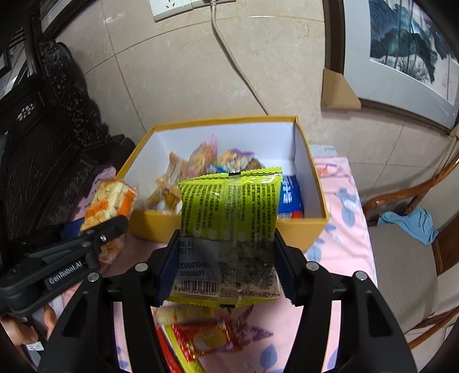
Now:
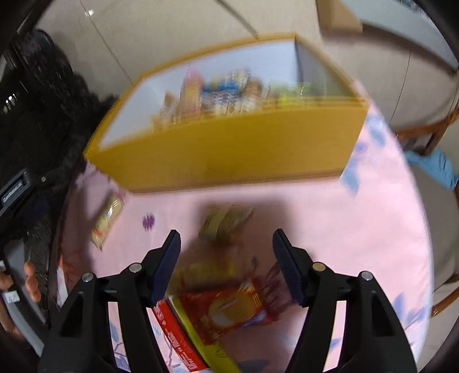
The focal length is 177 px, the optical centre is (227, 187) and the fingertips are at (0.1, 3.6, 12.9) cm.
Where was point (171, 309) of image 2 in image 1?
[163, 336]
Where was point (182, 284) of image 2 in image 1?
[175, 319]
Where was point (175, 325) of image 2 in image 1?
[165, 346]
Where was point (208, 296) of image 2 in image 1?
[194, 329]
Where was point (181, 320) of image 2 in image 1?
[170, 344]
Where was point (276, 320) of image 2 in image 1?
[241, 350]
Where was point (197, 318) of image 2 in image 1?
[184, 342]
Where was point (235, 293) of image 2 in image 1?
[213, 329]
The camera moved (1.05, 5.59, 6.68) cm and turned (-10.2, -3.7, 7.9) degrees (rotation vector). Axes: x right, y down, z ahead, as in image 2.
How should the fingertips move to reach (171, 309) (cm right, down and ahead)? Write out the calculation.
Same point in image 1: (163, 336)
Lens distortion: too large to triangulate
Depth ≈ 15.6 cm
Right of the camera ≈ -6.3 cm
Down from the camera ≈ 13.7 cm
From the fingertips = (right, down, depth) − fingertips = (-6.3, 13.7, 15.6) − (0.1, 3.6, 12.9) = (-6.4, 10.1, 2.7) cm
Between the fingers? no
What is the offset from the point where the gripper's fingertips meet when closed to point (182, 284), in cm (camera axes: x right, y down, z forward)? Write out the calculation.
Same point in image 1: (175, 319)
Lens distortion: too large to triangulate
Depth ≈ 16.4 cm
Right of the camera ≈ -4.9 cm
Down from the camera ≈ 10.3 cm
From the fingertips = (right, down, depth) − fingertips = (-4.9, 10.3, 16.4) − (0.1, 3.6, 12.9) = (-5.0, 6.7, 3.5) cm
Between the fingers? no
